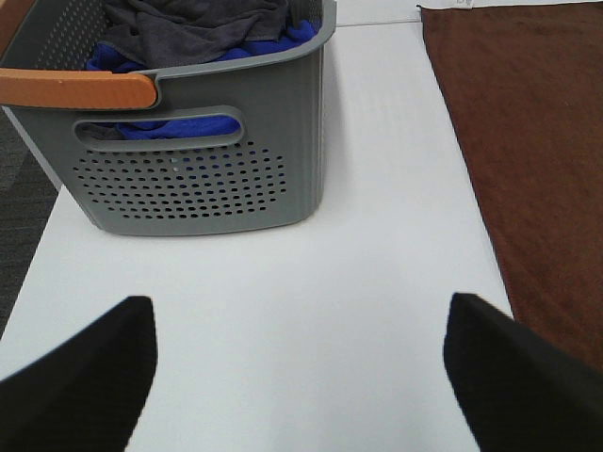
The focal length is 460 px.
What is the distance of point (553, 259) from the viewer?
403 mm

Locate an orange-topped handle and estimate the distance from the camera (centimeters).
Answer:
(76, 89), 29.6 centimeters

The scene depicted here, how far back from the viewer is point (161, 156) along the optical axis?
0.35 m

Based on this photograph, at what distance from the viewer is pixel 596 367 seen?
34.0 centimetres

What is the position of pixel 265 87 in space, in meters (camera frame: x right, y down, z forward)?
(-0.023, -0.079, 0.310)

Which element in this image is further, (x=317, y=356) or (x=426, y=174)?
(x=426, y=174)

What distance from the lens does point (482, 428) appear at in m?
0.10

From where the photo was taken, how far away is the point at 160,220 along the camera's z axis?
0.42m

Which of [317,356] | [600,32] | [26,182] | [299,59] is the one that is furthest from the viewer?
[26,182]

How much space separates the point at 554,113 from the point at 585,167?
87 millimetres

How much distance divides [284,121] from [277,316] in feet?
0.53

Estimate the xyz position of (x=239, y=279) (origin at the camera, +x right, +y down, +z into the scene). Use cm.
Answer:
(-5.3, 6.5, 41.1)

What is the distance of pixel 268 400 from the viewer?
13.42 inches

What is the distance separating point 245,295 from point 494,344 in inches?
12.59

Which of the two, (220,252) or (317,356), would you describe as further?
(220,252)

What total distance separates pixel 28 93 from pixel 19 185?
1.39 meters

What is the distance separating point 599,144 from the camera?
1.623ft

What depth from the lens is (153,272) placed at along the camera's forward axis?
421 mm
